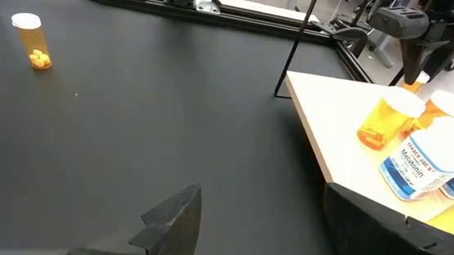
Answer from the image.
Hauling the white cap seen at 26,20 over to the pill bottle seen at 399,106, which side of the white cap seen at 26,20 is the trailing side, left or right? left
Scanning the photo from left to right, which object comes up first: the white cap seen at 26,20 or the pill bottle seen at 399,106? the white cap
